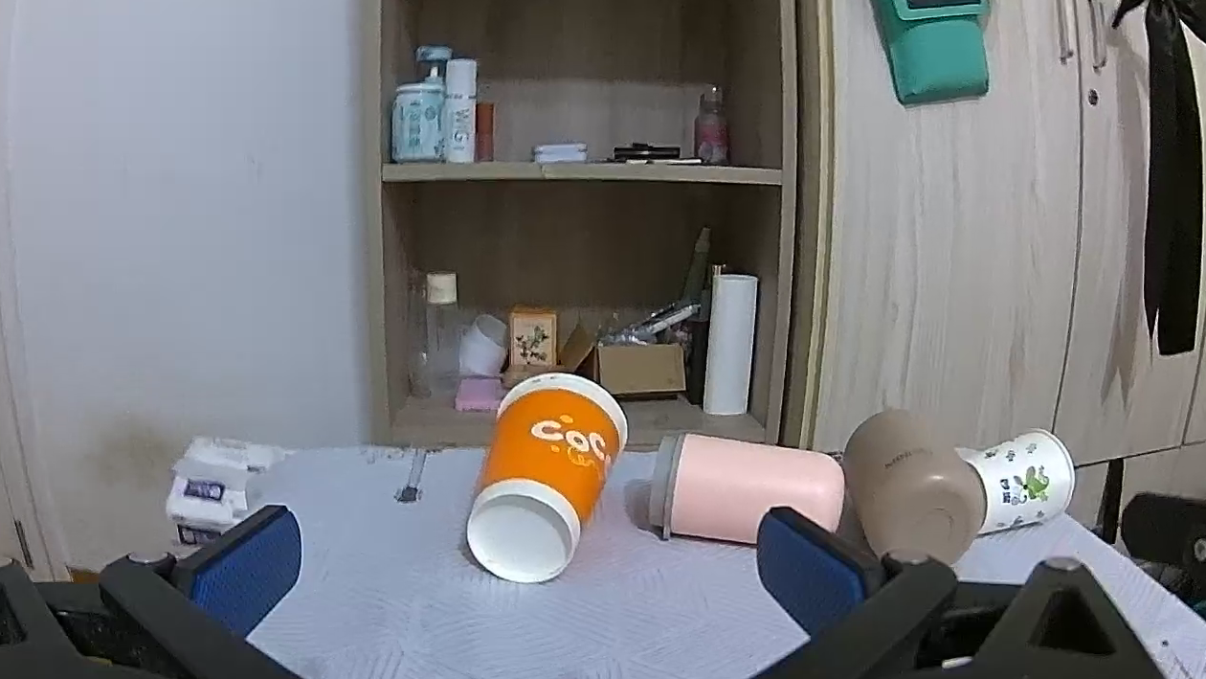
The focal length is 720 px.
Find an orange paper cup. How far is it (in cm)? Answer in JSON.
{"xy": [547, 484], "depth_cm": 36.8}
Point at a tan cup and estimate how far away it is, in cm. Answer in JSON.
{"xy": [915, 498], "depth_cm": 34.1}
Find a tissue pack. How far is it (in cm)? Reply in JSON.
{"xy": [216, 488], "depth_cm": 92.8}
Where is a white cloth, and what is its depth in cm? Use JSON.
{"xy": [513, 618], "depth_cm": 33.8}
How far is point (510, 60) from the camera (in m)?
0.99
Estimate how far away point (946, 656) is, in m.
0.08
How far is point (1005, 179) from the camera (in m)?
0.68
